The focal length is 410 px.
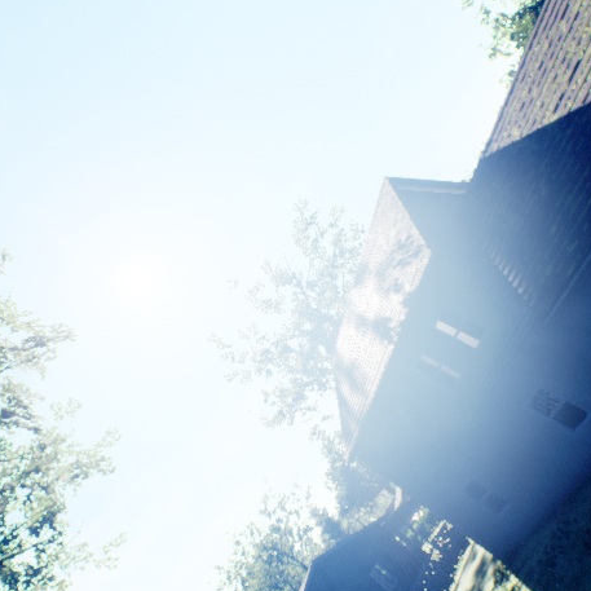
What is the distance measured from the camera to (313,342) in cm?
3289

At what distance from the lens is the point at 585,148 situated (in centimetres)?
1096

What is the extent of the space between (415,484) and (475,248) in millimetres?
9977

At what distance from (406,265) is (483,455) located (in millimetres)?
7345

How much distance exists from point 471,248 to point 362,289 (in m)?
6.01

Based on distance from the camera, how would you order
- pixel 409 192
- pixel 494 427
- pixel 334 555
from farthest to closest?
1. pixel 334 555
2. pixel 409 192
3. pixel 494 427

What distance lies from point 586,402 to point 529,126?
8542 mm

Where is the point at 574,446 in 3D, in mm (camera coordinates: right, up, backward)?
(8537, -4641, -12587)

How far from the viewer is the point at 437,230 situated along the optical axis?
1575cm

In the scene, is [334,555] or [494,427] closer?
[494,427]

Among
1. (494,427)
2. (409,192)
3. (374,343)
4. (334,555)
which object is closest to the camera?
(494,427)

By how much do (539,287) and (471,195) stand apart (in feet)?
18.9

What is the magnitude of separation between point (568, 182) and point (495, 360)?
5415mm

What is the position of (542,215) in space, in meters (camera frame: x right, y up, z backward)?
(7.10, 2.27, -12.18)

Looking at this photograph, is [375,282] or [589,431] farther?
[375,282]

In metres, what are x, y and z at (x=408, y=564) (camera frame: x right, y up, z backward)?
(7.43, -17.71, -26.45)

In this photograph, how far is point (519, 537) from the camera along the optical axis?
15026 mm

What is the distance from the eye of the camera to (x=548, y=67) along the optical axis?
1284 cm

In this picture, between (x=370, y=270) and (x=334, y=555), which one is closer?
(x=370, y=270)

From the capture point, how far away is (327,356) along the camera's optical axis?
43.3m

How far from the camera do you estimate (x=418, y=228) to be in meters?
14.4

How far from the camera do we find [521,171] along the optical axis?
13428mm

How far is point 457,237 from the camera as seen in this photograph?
51.0 ft
